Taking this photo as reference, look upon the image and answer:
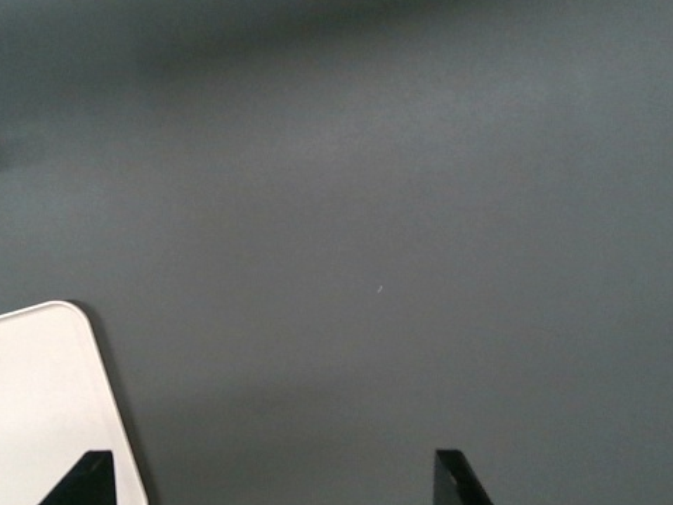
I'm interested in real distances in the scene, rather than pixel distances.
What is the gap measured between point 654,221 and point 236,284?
1.399ft

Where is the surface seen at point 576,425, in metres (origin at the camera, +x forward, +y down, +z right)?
(0.575, 0.182, 0.252)

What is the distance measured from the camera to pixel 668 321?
0.57 metres

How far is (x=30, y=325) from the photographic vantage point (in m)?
0.55

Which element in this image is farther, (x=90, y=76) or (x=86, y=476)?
(x=90, y=76)

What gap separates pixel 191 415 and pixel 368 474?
20.0 centimetres

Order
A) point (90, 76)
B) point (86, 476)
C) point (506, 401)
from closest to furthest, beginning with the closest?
point (86, 476) < point (90, 76) < point (506, 401)

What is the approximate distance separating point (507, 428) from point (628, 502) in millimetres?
155

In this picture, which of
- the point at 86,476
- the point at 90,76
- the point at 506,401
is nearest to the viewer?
the point at 86,476

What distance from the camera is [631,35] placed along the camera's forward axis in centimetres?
54.9

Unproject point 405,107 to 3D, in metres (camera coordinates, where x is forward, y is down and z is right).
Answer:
(0.547, -0.143, 0.067)

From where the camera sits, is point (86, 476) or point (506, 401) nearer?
point (86, 476)

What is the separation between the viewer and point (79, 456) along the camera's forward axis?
0.56 m

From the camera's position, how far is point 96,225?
0.55m

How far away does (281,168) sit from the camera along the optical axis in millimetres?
548

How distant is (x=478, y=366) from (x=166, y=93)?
0.42 meters

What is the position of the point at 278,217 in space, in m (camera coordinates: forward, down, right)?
(0.551, -0.035, -0.059)

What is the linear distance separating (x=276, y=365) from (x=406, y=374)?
0.14 m

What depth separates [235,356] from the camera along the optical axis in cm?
56.0

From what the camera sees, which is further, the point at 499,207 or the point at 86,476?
the point at 499,207

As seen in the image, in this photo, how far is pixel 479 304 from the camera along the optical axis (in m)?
0.56

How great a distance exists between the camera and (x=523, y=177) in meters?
0.56

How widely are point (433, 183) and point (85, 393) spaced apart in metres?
0.43
